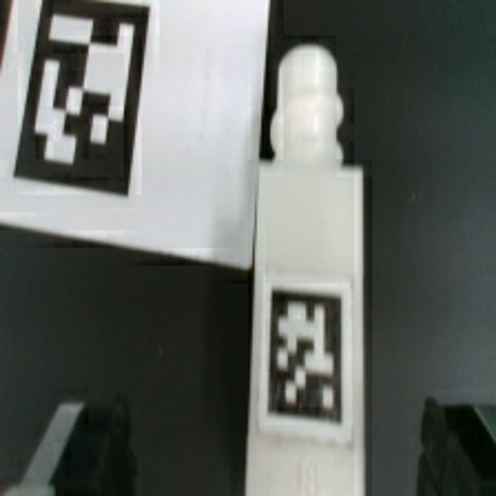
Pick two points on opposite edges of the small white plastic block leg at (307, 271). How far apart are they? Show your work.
Real size ≈ 3.0 cm
Edge pixels: (255, 271), (362, 271)
Size in pixels = 362 - 255 = 107 px
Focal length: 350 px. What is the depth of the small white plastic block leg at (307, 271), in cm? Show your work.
Distance = focal length · real size / size in pixels = 350 · 3.0 / 107 = 9.8 cm
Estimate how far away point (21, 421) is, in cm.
12.6
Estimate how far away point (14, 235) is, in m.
0.136
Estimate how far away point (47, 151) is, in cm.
14.0
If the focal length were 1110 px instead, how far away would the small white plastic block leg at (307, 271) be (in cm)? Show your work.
Distance = focal length · real size / size in pixels = 1110 · 3.0 / 107 = 31.1 cm
